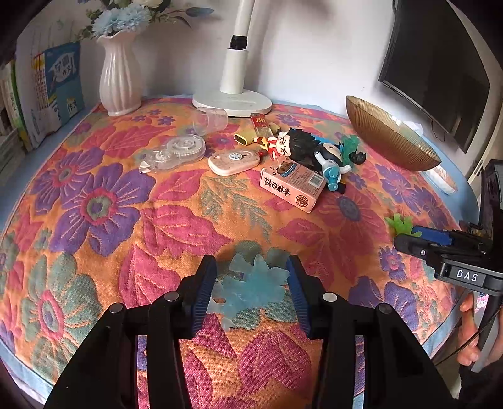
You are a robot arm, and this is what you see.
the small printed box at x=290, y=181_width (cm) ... 5
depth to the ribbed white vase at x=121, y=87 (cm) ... 23
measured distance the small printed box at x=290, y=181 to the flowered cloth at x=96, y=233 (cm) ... 17
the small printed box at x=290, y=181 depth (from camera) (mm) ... 171
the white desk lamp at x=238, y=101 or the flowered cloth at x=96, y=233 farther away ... white desk lamp
